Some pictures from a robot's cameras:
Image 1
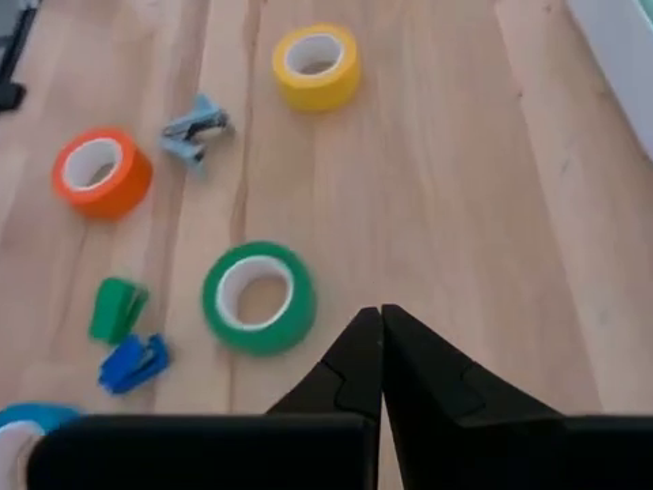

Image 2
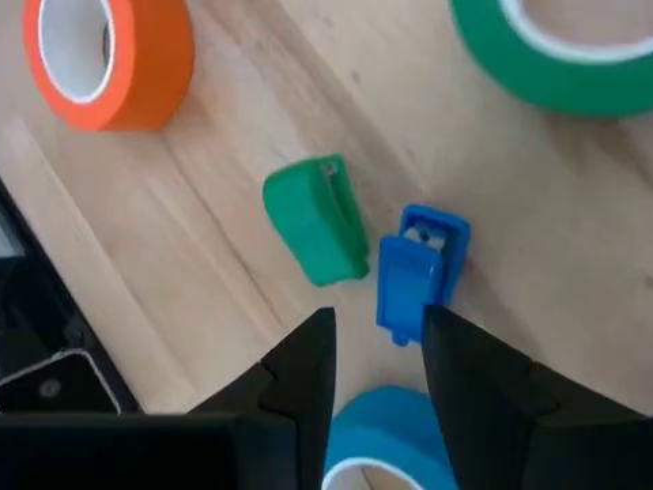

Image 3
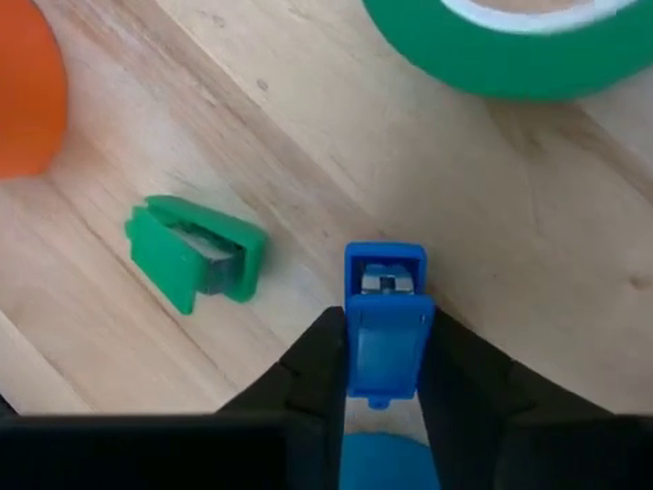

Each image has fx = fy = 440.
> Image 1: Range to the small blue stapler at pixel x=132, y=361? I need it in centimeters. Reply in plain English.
It's about 24.2 centimetres away.
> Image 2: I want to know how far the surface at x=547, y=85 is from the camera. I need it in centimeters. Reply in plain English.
Around 8.7 centimetres.
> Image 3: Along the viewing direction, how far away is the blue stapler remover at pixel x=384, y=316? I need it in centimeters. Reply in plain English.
That's 8.8 centimetres.
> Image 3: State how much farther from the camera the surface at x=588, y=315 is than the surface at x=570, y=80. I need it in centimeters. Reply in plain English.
Estimated 3.0 centimetres.
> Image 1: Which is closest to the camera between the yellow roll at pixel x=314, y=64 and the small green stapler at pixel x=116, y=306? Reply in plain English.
Should be the small green stapler.
